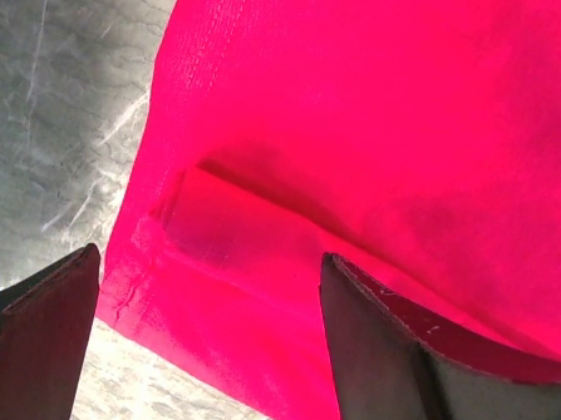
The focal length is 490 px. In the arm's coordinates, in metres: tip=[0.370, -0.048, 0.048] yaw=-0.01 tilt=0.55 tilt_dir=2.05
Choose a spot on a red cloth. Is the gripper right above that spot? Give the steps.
Red cloth: pixel (393, 87)
Where the gripper would land: (233, 224)
Error right in the image ≈ 0.048 m
Error up in the image ≈ 0.049 m
Image right, in the arm's axes = (cos(yaw), sin(yaw)) = (cos(-0.01), sin(-0.01)) = (1.000, -0.010)
Image up, in the arm's axes = (-sin(yaw), cos(yaw)) = (0.010, 1.000)
Move = error right * image right + error up * image up = 0.048 * (1.000, -0.010) + 0.049 * (0.010, 1.000) = (0.048, 0.049) m
New position = tip + move = (0.370, -0.048) + (0.048, 0.049) = (0.418, 0.001) m
Distance to move = sqrt(0.048^2 + 0.049^2) = 0.069 m
Lined up (within 0.02 m)? 0.069 >= 0.02, so no
